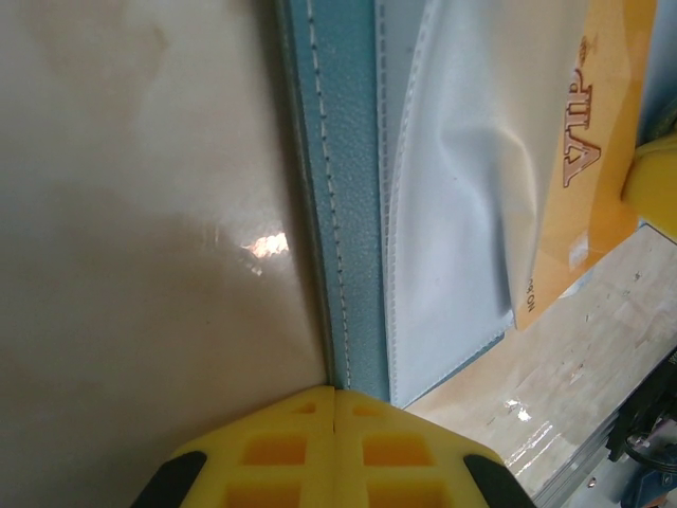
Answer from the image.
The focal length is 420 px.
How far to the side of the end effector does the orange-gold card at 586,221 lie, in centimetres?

Right 7 centimetres

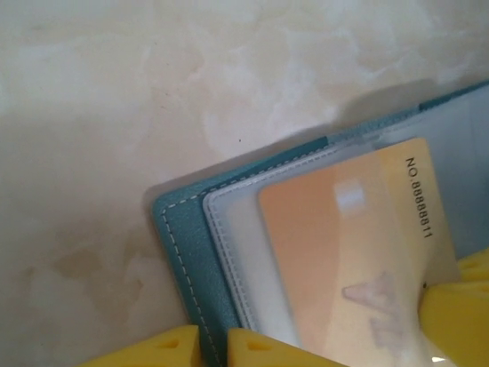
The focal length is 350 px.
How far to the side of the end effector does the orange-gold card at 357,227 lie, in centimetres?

Right 4 centimetres

